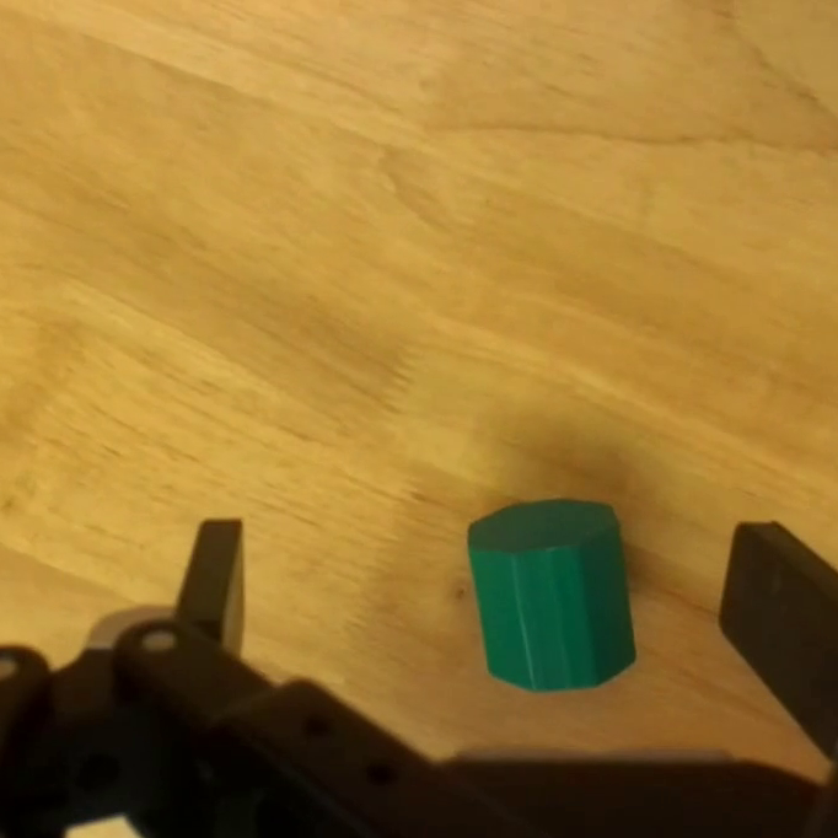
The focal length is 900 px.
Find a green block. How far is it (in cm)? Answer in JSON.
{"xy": [553, 597], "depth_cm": 21.7}
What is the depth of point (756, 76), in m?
0.218
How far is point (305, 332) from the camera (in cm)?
25.4
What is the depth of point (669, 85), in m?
0.222
